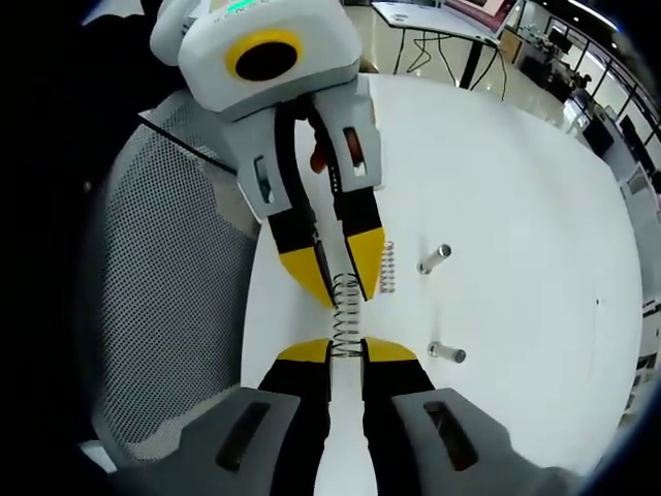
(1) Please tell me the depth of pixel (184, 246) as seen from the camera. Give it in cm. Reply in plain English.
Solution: Approximately 18.5 centimeters.
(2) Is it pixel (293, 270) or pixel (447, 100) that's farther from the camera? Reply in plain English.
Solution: That's pixel (447, 100).
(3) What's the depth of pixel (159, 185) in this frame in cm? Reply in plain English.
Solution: Its depth is about 15.2 centimeters.
